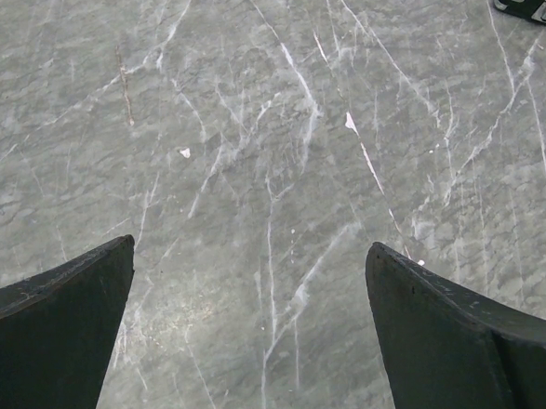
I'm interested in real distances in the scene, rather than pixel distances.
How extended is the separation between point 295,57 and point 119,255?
1.247 feet

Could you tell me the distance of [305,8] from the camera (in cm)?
47.7

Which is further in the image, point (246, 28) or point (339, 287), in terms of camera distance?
point (246, 28)

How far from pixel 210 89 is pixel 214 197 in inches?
4.90

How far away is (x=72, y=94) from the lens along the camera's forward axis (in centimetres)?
42.5

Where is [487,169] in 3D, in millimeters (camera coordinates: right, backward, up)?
(228, -427, 37)

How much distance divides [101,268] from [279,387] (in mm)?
280

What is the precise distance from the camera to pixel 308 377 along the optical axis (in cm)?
35.7

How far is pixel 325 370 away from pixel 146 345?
16.1 cm

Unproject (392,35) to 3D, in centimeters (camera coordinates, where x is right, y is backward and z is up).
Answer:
(14.0, -47.3, 19.9)

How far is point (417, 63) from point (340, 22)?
0.333 ft

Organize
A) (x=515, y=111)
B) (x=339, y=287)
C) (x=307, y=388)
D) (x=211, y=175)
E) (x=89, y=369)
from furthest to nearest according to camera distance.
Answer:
(x=515, y=111)
(x=211, y=175)
(x=339, y=287)
(x=307, y=388)
(x=89, y=369)

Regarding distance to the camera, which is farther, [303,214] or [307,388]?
[303,214]

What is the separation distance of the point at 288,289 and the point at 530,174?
0.287 metres

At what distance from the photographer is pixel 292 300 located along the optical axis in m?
0.375

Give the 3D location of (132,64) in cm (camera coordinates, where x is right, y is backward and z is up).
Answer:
(-15.7, -44.1, 15.6)

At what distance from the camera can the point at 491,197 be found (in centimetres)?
41.8

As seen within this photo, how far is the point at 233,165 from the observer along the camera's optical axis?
0.412 metres

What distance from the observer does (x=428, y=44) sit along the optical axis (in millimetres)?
472

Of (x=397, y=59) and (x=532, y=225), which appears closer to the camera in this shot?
(x=532, y=225)

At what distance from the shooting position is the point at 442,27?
48.1cm

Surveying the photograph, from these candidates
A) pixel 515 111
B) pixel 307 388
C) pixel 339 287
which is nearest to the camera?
pixel 307 388

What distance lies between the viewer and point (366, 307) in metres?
0.378
